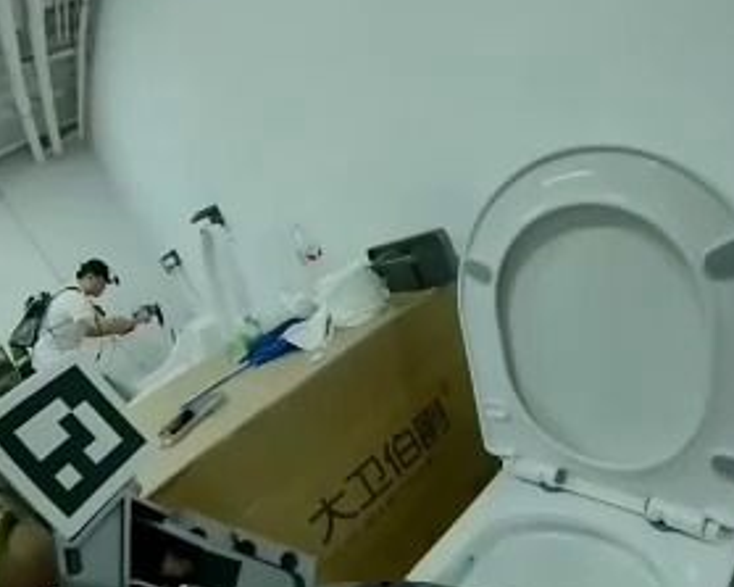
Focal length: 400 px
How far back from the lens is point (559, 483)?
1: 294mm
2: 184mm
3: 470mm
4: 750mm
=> 3
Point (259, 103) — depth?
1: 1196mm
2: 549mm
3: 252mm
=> 1
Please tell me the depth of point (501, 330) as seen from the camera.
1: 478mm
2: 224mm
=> 1
